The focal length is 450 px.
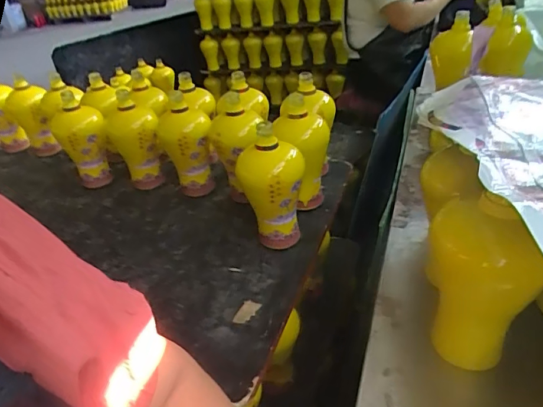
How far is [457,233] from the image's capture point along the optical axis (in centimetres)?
39.2

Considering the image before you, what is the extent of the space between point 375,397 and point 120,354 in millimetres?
259

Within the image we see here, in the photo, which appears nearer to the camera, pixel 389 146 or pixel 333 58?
pixel 389 146

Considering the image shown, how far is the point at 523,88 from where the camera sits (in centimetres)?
48.2

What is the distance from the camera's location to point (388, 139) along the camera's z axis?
1.202m

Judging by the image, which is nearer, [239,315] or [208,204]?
[239,315]

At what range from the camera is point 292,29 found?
4.696 ft

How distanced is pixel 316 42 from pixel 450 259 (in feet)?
3.729

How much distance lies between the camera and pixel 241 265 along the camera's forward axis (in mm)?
715

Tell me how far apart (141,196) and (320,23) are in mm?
745

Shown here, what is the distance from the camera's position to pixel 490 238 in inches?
14.53

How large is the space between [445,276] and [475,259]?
4.8 centimetres

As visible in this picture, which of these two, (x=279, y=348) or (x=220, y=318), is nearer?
(x=220, y=318)

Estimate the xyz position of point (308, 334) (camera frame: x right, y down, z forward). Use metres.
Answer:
(0.072, 0.256, 0.878)

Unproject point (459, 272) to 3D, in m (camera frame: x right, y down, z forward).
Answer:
(0.166, 0.061, 0.399)

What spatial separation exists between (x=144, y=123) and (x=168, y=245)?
239 mm

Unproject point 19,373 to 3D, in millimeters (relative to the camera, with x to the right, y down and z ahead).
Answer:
(-114, 77, 205)

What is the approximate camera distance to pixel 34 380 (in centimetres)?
20.9

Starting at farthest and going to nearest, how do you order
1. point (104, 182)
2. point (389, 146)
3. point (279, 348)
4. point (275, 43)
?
point (275, 43)
point (389, 146)
point (104, 182)
point (279, 348)

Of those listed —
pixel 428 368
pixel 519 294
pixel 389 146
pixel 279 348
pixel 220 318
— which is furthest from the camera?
pixel 389 146

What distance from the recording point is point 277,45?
1.620 meters

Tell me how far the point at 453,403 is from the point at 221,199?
538mm

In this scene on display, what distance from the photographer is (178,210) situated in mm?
853
